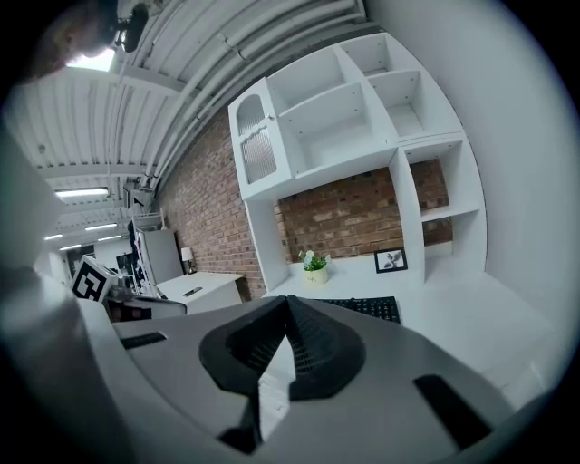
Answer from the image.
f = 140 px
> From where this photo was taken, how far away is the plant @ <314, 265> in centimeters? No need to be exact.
66
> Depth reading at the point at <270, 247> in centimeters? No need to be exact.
78
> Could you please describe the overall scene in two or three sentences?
This is a wide-angle view of an indoor room with exposed pipes overhead and a brick-patterned wall. A desk with a tall hutch of cubbies and a cabinet stands in front, holding a few items on its surface. Part of a gripper fills the lower part of the view, and more furniture and ceiling lights can be seen in the background to the left.
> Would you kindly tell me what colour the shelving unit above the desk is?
The shelving unit is white.
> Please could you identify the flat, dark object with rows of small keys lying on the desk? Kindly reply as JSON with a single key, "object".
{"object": "keyboard"}
